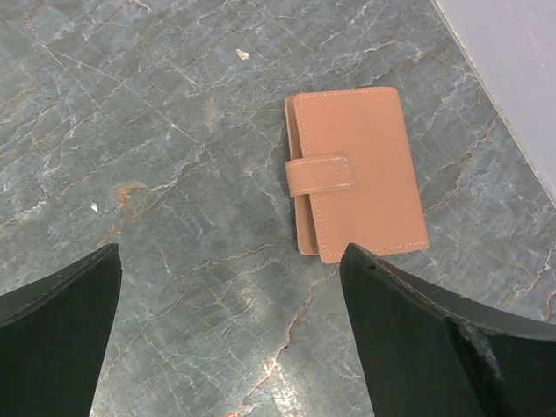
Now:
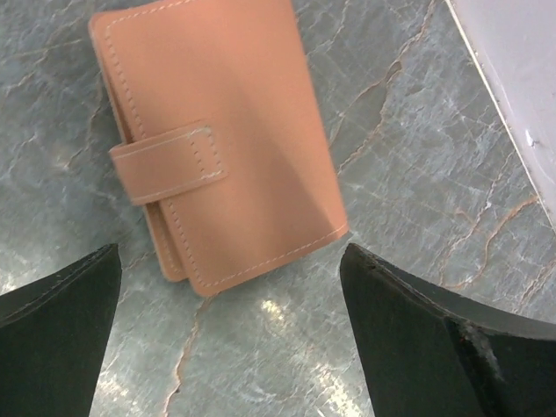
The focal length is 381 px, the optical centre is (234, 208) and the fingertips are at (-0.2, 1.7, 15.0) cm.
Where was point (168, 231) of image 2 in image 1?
[310, 215]
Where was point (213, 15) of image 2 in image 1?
[356, 102]
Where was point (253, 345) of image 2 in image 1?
[348, 327]
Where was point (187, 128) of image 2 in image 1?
[333, 155]
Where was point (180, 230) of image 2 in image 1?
[318, 215]
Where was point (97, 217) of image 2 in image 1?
[261, 207]
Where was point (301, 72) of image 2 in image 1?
[404, 143]
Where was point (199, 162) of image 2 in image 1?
[337, 176]
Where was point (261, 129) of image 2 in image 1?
[376, 167]
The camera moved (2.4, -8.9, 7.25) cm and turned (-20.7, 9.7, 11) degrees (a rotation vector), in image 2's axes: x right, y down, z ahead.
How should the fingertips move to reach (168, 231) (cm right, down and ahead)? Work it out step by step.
In image 1: (310, 215)
Lens distortion: small
Without the rotation = (310, 215) rotated by (20.7, -9.7, -11) degrees = (233, 64)
Disparity in y = 64 - 231 = -167 px
Pixels from centre = 64 - 208 = -144 px
Depth = (focal length * move down - pixels from centre * move ahead) / disparity = (381 * (-8.9) - (-144) * 7.25) / (-167) = (-3390.9 - (-1044)) / (-167) = -2346.9 / (-167) = 14.1 cm
Right of the camera = (x - centre x) * depth / focal length = (168 - 234) * 14.1 / 381 = -2.4 cm
Down from the camera = (y - centre y) * depth / focal length = (231 - 208) * 14.1 / 381 = 0.9 cm
Offset = (right, down, depth) - fingertips = (-2.4, 0.9, 14.1) - (-0.2, 1.7, 15.0) = (-2.2, -0.8, -0.9) cm
Between the fingers? maybe
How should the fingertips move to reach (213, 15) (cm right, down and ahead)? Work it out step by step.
In image 1: (356, 102)
Lens distortion: small
Without the rotation = (356, 102) rotated by (20.7, -9.7, -11) degrees = (264, -83)
Disparity in y = -83 - 15 = -98 px
Pixels from centre = -83 - 208 = -291 px
Depth = (focal length * move down - pixels from centre * move ahead) / disparity = (381 * (-8.9) - (-291) * 7.25) / (-98) = (-3390.9 - (-2109.75)) / (-98) = -1281.15 / (-98) = 13.1 cm
Right of the camera = (x - centre x) * depth / focal length = (213 - 234) * 13.1 / 381 = -0.7 cm
Down from the camera = (y - centre y) * depth / focal length = (15 - 208) * 13.1 / 381 = -6.6 cm
Offset = (right, down, depth) - fingertips = (-0.7, -6.6, 13.1) - (-0.2, 1.7, 15.0) = (-0.5, -8.3, -1.9) cm
Between the fingers? no
